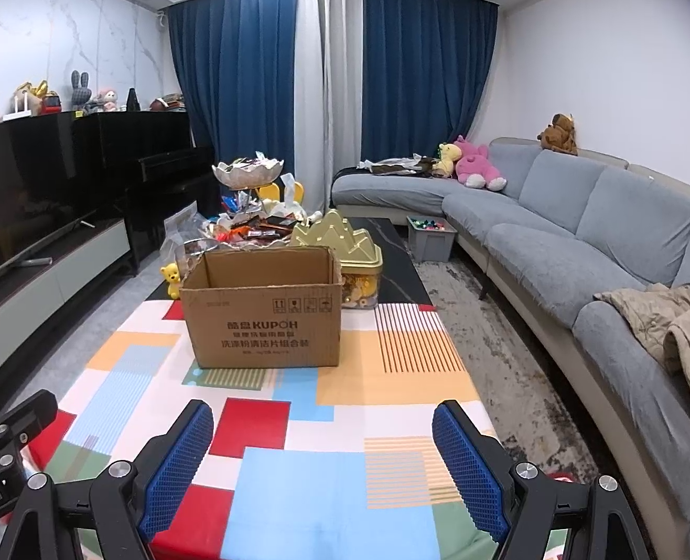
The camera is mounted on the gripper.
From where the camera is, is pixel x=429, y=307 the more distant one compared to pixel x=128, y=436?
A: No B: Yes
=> B: Yes
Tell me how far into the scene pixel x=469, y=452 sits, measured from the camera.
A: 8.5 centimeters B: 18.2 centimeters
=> A: 8.5 centimeters
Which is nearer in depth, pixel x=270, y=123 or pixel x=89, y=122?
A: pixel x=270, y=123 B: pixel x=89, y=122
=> B: pixel x=89, y=122
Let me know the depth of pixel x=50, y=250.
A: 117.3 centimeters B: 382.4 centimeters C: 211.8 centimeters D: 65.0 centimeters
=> A: 117.3 centimeters
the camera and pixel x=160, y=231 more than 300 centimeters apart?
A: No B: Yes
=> A: No
